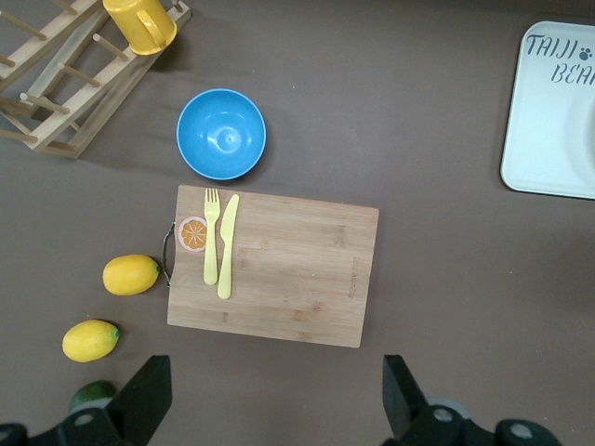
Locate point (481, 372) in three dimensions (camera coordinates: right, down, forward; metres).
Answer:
(0.313, 0.252, 0.620)

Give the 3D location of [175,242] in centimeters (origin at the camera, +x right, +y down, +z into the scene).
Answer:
(-20.7, 2.5, 59.4)

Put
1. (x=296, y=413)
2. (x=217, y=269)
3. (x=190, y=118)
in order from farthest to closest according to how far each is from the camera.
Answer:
(x=296, y=413)
(x=217, y=269)
(x=190, y=118)

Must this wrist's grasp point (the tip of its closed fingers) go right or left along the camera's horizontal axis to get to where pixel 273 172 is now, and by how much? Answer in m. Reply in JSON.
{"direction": "left", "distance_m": 0.033}

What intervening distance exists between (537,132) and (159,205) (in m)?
0.633

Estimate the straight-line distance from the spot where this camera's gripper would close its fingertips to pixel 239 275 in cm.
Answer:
44.0

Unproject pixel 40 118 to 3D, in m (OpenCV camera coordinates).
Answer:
(-0.429, -0.179, 0.589)

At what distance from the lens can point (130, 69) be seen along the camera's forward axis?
0.544m

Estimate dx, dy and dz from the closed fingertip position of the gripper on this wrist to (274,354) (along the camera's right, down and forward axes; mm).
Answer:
(-34, 158, 458)

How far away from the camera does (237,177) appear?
1.800 feet

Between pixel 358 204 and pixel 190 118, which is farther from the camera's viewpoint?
pixel 358 204

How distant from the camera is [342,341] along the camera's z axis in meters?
0.603

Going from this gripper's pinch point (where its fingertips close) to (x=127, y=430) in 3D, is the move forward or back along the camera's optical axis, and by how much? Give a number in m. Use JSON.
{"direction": "back", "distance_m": 0.051}

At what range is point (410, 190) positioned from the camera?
593 mm

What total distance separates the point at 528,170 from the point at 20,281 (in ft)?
2.879

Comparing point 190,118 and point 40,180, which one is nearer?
point 190,118

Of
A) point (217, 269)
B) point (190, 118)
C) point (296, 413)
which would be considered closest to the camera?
point (190, 118)

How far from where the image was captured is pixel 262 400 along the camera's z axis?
0.631m

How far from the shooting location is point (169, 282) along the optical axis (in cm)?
60.3

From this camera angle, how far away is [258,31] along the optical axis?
573mm

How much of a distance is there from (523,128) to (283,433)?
2.165 ft

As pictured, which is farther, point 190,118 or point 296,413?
point 296,413

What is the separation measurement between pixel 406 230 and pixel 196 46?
1.493 feet

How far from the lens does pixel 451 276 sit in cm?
60.5

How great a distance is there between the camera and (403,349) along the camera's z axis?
618mm

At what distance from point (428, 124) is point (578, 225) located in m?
0.304

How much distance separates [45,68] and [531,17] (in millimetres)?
786
